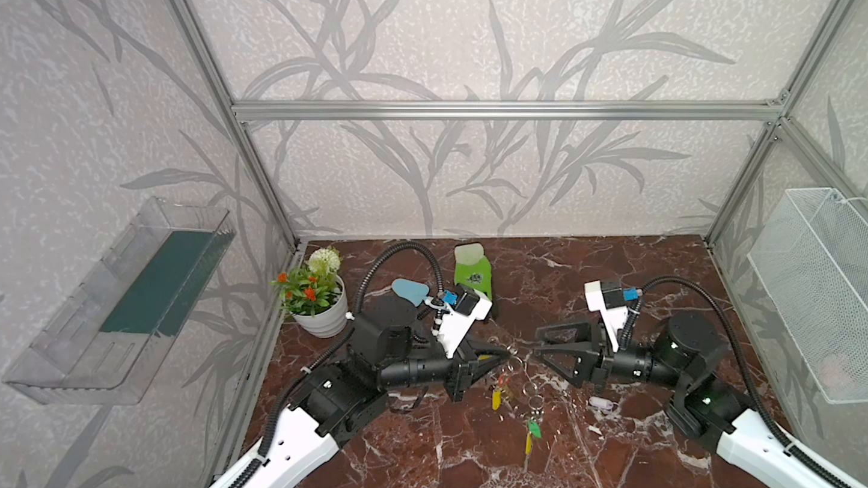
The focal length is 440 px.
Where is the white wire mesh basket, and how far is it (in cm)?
(859, 325), 64.6 cm
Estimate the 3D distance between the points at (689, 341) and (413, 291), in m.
0.728
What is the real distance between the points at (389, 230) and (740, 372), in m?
0.955
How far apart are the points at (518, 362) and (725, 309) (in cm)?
69.8
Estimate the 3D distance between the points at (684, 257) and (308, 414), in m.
1.046
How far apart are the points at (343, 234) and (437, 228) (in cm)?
27.1
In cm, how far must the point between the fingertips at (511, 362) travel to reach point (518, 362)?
1.4
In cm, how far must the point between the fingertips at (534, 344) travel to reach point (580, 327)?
7.0
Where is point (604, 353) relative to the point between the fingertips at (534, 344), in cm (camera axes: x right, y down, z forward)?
8.7, 0.6, -4.2
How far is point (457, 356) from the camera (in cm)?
57.3
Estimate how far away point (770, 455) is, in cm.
49.0
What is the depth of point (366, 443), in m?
0.874
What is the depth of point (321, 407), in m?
0.486
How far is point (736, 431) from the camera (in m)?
0.517
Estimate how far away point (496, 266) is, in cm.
117.2
